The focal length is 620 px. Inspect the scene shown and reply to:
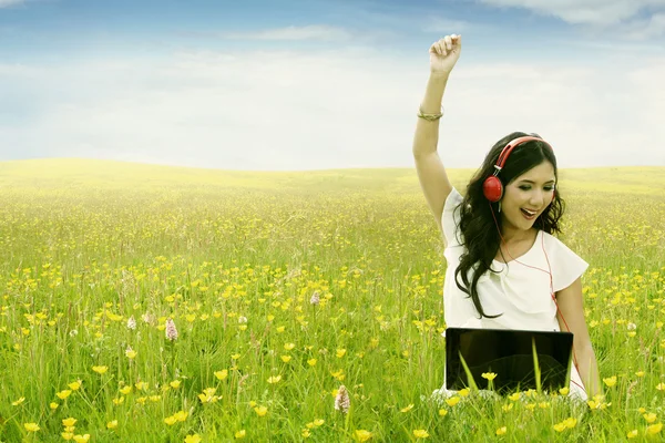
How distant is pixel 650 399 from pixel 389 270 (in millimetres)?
3806

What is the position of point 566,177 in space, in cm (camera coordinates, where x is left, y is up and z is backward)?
(-2002, 374, -5275)

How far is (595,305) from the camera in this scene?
18.2 feet

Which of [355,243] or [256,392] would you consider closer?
[256,392]

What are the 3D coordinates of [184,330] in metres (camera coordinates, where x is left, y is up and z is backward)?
(1.13, -0.83, -4.72)

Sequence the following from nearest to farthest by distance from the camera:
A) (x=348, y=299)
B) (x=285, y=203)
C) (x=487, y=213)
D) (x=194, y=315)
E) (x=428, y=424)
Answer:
(x=428, y=424)
(x=487, y=213)
(x=194, y=315)
(x=348, y=299)
(x=285, y=203)

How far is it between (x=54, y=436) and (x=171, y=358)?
78 cm

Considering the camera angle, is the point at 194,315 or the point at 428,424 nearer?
the point at 428,424

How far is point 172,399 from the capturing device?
3422 mm

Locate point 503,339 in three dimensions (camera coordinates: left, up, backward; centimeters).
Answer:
(-77, -53, -276)

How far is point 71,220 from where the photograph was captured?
13938 millimetres

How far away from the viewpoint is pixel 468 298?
3.34 meters

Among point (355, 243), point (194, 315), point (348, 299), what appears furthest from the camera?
point (355, 243)

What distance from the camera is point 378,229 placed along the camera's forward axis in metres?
11.1

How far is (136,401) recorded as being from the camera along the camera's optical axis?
324 centimetres

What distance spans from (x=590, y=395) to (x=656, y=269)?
5.20m

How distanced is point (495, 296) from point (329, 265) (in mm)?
4006

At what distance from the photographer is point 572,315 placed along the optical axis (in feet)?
11.1

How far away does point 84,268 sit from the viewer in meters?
7.48

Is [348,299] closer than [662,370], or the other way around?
[662,370]

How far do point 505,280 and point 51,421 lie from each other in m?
2.59

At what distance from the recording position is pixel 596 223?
42.4 feet

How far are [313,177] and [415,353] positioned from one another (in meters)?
46.4
